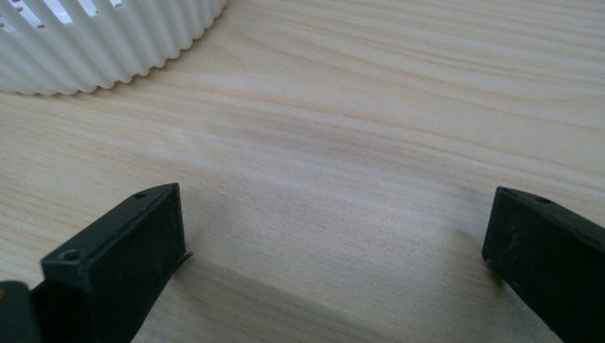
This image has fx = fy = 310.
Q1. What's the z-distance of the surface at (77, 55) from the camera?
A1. around 145 mm

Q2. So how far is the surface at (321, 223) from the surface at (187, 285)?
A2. around 60 mm

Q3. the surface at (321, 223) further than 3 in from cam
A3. yes

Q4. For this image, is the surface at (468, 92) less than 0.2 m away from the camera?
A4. yes

